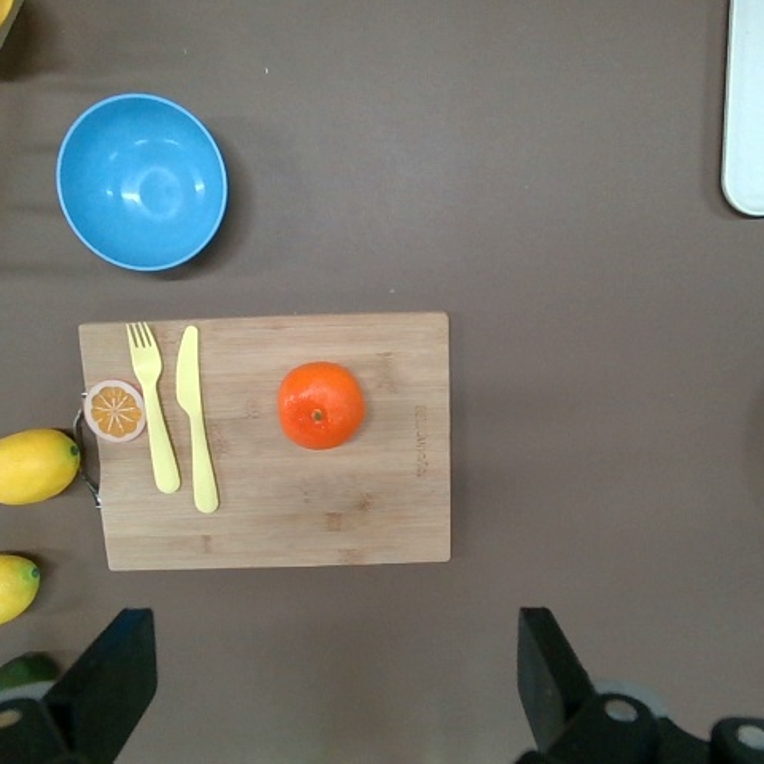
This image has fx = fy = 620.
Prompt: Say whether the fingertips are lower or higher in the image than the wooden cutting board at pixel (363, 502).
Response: lower

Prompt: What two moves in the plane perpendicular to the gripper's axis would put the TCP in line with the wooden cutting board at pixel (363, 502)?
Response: left 0.003 m and down 0.080 m

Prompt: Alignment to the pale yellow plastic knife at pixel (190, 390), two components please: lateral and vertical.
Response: left 0.159 m and up 0.026 m

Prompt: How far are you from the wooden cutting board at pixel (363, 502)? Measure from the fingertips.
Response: 0.418 m

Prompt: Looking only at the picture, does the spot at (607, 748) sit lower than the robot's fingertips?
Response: yes

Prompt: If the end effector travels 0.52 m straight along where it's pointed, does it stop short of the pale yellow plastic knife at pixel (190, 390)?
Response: no

